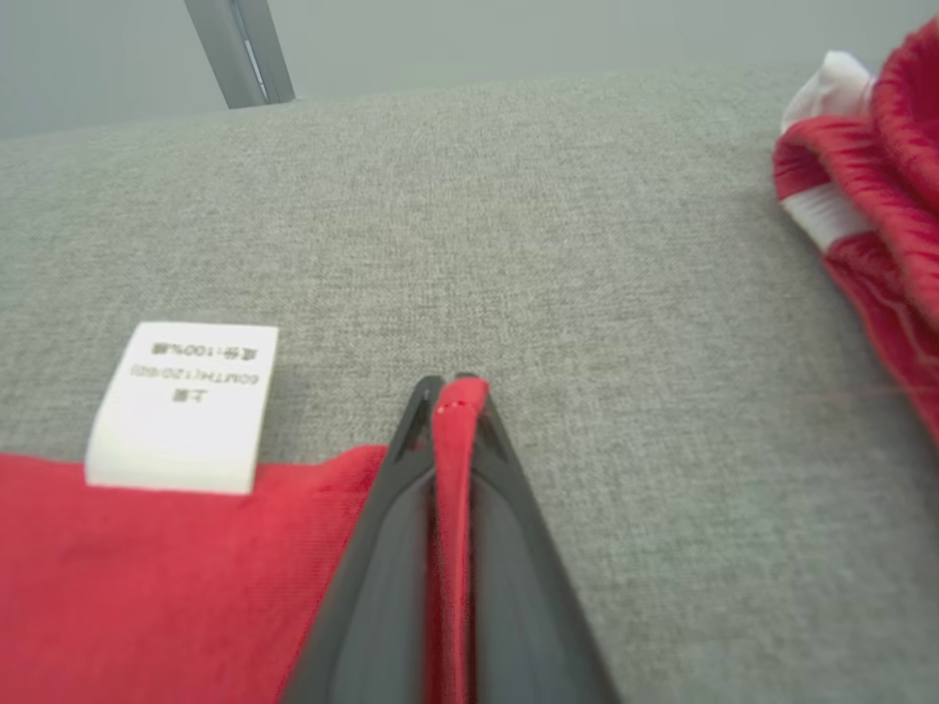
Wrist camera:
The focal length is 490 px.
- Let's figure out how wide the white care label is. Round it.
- approximately 3 cm
